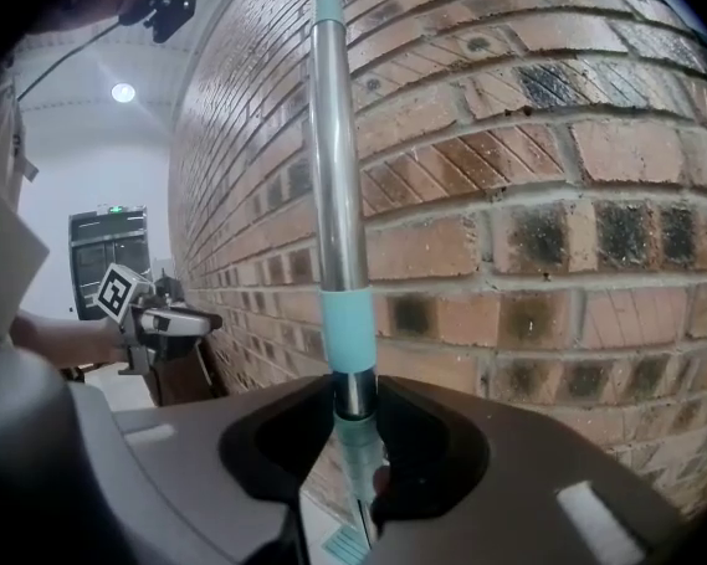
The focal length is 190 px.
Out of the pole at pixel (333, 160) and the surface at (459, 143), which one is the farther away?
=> The surface at (459, 143).
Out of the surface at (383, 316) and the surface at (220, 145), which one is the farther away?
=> The surface at (220, 145).
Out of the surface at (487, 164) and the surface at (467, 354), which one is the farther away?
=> The surface at (467, 354).
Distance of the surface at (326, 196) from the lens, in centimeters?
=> 8.0 centimetres.
